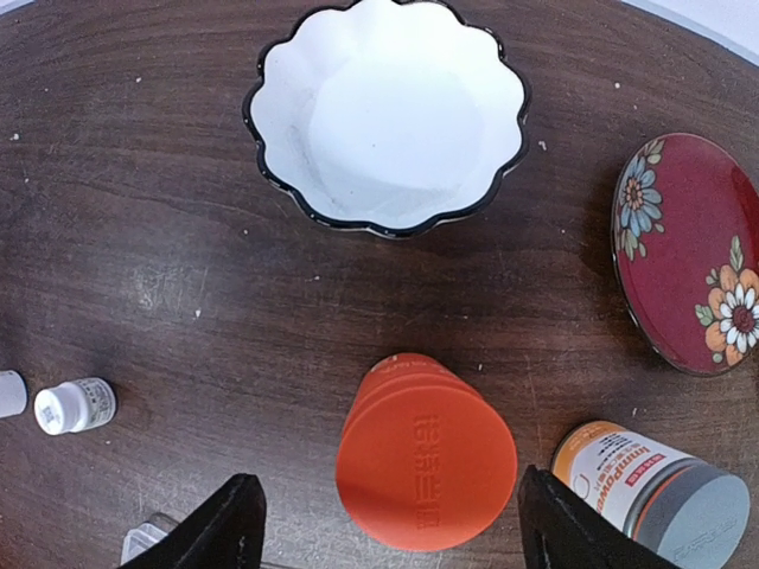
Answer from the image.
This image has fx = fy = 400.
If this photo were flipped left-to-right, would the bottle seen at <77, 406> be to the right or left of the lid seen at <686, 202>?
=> Right.
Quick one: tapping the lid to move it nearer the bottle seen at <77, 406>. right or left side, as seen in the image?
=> Right.
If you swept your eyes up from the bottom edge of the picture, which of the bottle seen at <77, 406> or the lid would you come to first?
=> The bottle.
